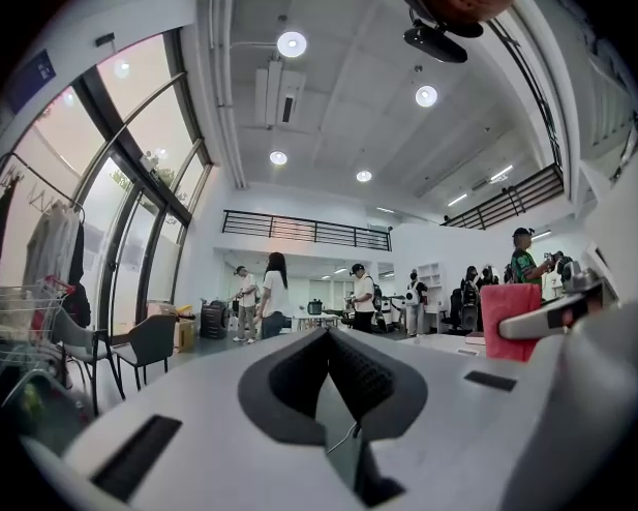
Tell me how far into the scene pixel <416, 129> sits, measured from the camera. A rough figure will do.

3.6m

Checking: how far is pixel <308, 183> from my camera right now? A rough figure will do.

5.5m

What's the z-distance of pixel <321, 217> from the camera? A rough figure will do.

5.5m

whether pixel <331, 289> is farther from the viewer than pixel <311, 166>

yep

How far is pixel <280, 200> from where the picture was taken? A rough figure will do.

5.3m

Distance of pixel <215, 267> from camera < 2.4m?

nope

